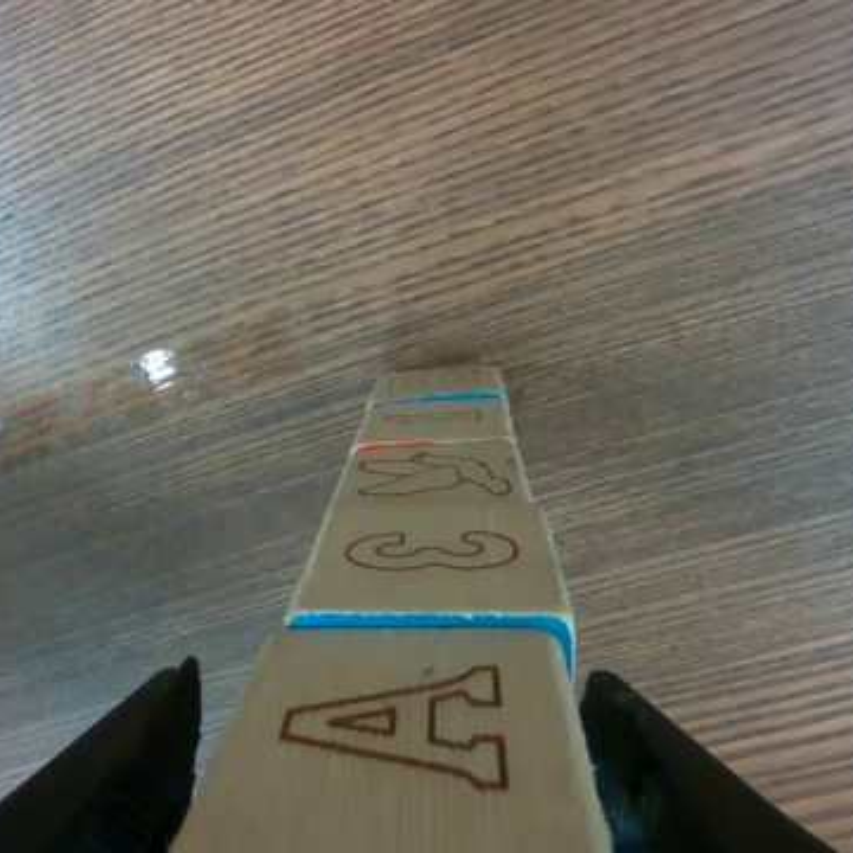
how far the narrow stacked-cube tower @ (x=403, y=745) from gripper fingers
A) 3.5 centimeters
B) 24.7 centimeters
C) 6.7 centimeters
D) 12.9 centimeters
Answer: A) 3.5 centimeters
